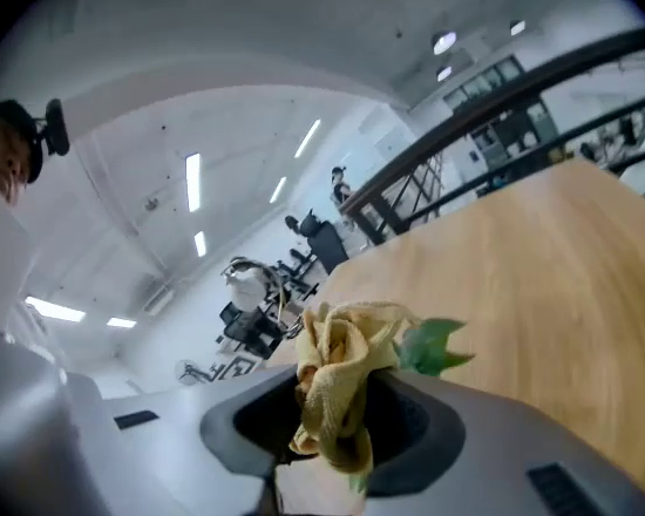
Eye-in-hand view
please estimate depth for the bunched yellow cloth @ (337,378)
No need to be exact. 7 centimeters.
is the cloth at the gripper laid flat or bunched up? The cloth is bunched up.
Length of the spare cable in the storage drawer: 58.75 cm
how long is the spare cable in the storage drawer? 58.75 cm
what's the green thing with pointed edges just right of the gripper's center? It looks like a green leaf or a leaf-shaped piece, partly hidden behind the cloth.
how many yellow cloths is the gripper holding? Just one
